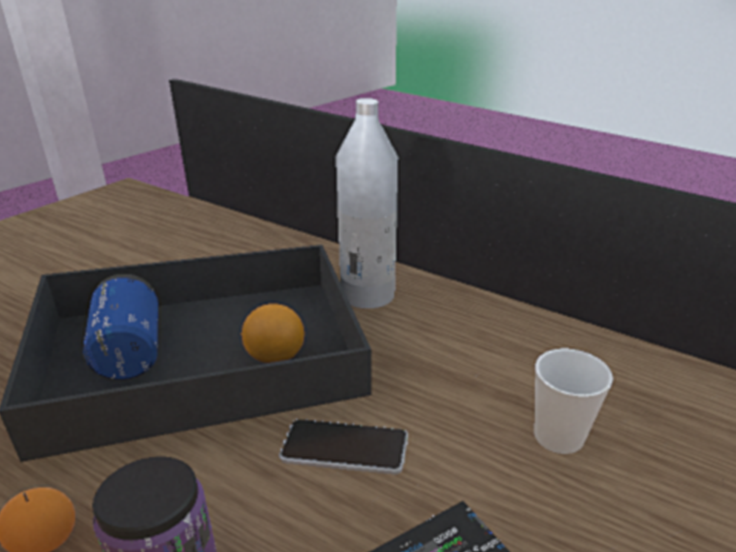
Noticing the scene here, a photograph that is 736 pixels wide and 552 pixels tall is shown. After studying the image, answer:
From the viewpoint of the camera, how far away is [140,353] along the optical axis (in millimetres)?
818

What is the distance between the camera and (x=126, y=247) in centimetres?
117.2

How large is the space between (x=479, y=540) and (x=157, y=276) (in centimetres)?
65.1

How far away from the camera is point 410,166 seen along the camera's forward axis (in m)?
1.22

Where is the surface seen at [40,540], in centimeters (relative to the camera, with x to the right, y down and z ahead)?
(-29.6, 24.2, 58.3)

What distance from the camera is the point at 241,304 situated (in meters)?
1.00

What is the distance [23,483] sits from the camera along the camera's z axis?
689 mm

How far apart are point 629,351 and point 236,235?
2.444 ft

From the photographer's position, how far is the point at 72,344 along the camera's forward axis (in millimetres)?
907

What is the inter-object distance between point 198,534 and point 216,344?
39.7cm

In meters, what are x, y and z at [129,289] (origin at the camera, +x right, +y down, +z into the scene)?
(-0.320, 0.019, 0.879)

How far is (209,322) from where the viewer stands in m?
0.95

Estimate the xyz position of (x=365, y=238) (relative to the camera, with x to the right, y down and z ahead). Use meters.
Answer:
(-0.002, -0.055, 0.932)

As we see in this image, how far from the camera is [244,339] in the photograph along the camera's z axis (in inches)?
32.78

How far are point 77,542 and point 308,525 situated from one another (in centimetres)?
22.2

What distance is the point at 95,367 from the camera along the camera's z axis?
31.94 inches
